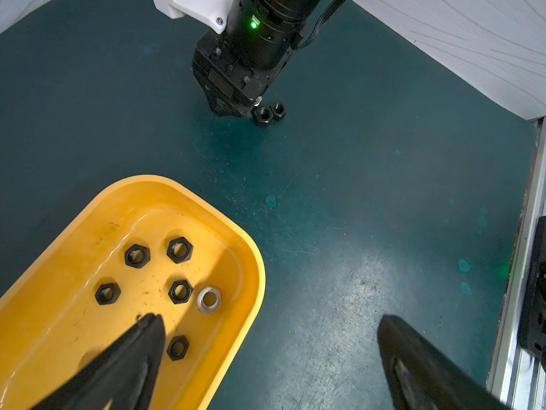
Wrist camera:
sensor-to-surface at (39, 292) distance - 18.7cm
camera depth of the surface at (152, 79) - 28.9cm
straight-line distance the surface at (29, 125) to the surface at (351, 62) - 43.1cm
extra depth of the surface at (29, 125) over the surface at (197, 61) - 4.4cm
